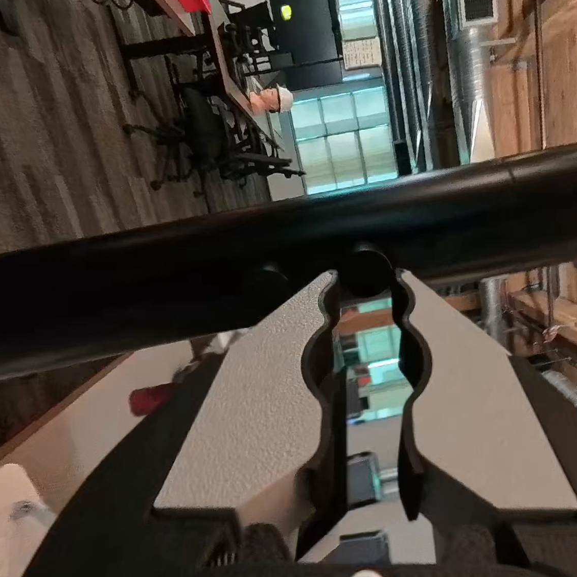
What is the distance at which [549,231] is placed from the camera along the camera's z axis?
0.150 m

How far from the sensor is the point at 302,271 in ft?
0.526

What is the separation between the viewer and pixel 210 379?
0.091 meters

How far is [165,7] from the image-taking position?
5.908 feet

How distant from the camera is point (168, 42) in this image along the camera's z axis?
3.223 meters

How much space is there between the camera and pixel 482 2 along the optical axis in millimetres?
3253

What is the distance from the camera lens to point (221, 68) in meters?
3.136

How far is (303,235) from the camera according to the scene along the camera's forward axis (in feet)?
0.519

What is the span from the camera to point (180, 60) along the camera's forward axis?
4.706 meters
